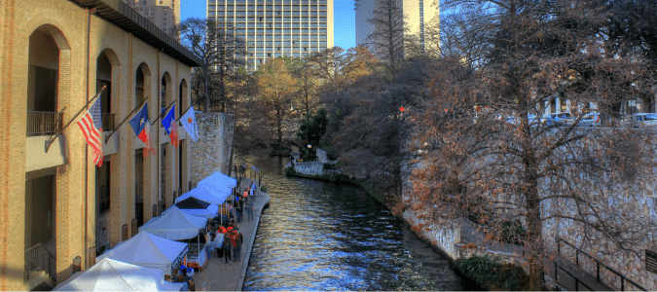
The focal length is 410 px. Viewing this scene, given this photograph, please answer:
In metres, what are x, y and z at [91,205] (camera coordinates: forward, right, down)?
(12.86, -7.34, 1.86)

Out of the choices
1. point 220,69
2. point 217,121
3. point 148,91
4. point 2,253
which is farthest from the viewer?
point 220,69

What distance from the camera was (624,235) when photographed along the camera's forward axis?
11203 millimetres

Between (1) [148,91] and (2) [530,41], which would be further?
(1) [148,91]

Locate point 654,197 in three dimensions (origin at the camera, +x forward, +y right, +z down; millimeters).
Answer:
(10469, 8233, 1290)

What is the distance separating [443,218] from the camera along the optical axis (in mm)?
11648

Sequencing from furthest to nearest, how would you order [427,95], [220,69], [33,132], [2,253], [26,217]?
[220,69] > [427,95] > [26,217] > [33,132] > [2,253]

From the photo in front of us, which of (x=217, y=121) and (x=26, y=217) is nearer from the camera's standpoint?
(x=26, y=217)

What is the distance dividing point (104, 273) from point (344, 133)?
26.5 m

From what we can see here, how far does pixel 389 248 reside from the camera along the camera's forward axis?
19.8 m

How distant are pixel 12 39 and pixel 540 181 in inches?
530

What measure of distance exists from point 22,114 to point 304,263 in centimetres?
1126

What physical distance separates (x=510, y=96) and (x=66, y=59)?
42.8ft

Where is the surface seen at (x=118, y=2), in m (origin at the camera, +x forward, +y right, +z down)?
(13.48, -6.83, -4.67)

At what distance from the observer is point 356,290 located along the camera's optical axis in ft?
47.7

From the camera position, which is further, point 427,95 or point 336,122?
point 336,122

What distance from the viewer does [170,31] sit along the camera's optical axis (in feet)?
121

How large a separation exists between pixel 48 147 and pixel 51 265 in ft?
13.7

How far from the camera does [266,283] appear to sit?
14836mm

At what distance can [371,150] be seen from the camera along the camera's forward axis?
97.0ft

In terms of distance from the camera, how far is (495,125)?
10.8m

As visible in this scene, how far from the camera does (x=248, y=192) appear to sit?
28.7 meters

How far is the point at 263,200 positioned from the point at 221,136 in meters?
5.66
